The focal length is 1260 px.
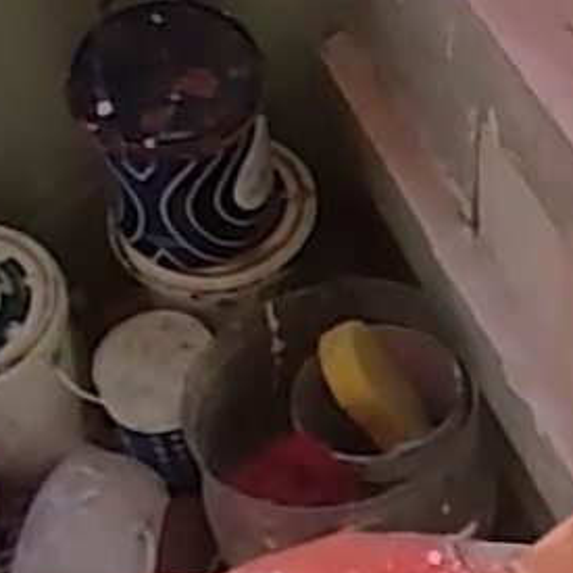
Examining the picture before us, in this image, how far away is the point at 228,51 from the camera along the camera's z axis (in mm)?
1004

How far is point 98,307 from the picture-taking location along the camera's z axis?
4.335 feet

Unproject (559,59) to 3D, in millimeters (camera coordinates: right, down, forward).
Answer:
(156, -129, 722)

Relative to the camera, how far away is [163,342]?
3.596ft

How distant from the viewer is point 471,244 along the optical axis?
101.3 centimetres

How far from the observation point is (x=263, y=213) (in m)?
1.104

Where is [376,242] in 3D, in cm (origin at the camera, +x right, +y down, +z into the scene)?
(9.0, -4.3, 126.9)

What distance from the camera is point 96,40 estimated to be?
99.1 centimetres

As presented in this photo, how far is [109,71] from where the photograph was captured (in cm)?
97.7

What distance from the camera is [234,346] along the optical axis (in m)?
1.049

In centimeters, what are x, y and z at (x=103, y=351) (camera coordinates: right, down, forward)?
(-15.7, 5.7, 110.1)

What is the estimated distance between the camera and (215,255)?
110.7 centimetres
